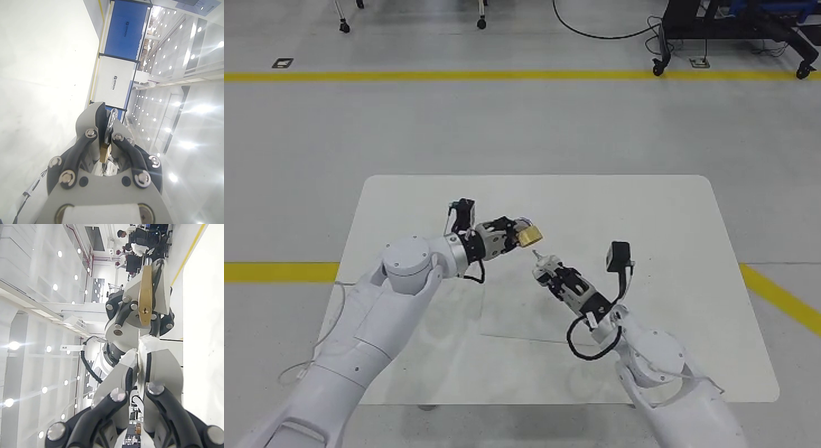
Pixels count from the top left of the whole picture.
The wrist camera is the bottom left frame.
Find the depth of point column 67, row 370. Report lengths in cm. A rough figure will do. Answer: Point column 67, row 370 sits about 572 centimeters away.
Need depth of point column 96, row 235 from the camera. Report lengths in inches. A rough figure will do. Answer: 240 inches from the camera.
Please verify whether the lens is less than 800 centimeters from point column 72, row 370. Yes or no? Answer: Yes.
